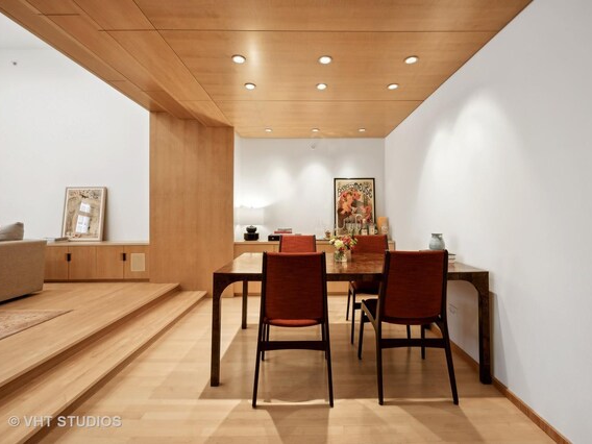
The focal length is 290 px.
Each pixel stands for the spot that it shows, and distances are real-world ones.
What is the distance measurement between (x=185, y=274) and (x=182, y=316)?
0.96 meters

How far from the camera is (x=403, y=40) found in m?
2.27

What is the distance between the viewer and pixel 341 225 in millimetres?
5195

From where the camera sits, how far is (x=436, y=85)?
309 cm

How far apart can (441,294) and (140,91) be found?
3.91 meters

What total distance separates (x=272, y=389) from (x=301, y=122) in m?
3.51

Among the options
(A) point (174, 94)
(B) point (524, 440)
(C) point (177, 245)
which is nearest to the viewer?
(B) point (524, 440)

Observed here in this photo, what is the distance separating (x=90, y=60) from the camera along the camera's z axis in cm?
289

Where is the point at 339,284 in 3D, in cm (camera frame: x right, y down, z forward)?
(74, 105, 490)

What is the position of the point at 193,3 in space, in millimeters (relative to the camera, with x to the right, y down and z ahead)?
(-676, -1446, 1952)

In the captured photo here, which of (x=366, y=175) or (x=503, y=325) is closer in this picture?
(x=503, y=325)

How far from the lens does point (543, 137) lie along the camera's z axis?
1731 millimetres

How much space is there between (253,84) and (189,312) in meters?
2.99

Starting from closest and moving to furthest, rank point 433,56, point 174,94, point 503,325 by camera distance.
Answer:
1. point 503,325
2. point 433,56
3. point 174,94

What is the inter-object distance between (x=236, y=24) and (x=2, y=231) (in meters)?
3.88

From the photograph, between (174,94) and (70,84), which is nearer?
(174,94)

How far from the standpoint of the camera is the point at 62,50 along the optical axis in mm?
2701

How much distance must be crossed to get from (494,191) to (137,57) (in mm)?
3280

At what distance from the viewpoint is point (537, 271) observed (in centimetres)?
178

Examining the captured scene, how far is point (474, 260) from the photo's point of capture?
2468 mm

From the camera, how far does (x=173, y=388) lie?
226 cm

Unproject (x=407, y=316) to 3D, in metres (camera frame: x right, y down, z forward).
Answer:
(0.81, 0.69, 2.08)

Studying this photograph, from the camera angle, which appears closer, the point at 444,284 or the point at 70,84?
the point at 444,284
